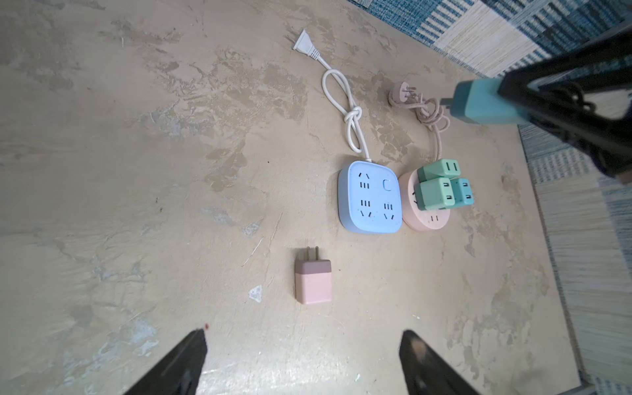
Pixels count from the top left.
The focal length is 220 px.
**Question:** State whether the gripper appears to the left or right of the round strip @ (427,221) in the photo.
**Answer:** left

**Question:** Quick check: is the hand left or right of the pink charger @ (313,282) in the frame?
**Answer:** left

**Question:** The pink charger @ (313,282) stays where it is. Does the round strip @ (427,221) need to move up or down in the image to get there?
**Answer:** down

